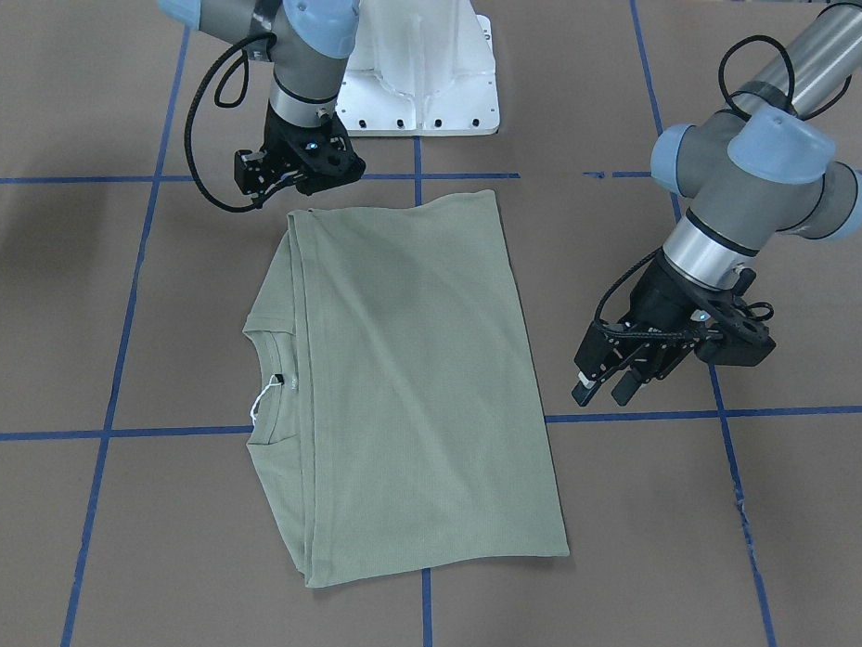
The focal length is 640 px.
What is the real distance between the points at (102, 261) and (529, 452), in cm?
66.2
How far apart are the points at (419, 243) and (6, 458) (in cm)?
59.0
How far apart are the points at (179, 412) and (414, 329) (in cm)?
32.1
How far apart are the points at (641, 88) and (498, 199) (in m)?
0.351
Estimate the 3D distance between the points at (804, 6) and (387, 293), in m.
0.971
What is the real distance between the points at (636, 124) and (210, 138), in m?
0.690
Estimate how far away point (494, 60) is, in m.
1.070
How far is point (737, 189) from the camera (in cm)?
54.3
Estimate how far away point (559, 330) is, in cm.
89.7
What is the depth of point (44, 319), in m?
0.871
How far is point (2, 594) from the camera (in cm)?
72.8
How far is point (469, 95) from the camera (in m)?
1.064
